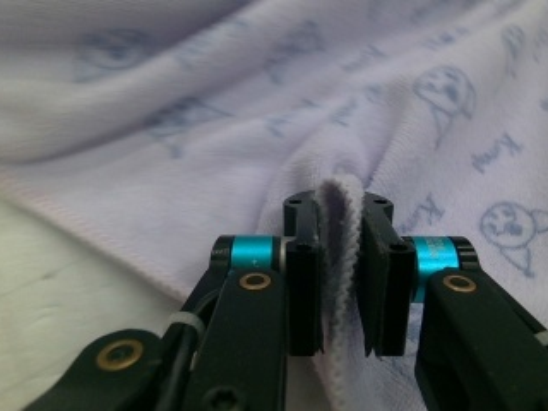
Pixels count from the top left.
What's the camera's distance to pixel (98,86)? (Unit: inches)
about 4.1 in
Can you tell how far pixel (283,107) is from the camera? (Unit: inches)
about 5.0 in
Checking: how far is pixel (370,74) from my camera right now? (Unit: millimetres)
about 141 mm
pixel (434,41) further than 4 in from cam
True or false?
true
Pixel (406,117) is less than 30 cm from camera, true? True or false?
true
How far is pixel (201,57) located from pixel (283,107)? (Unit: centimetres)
about 3.1 cm
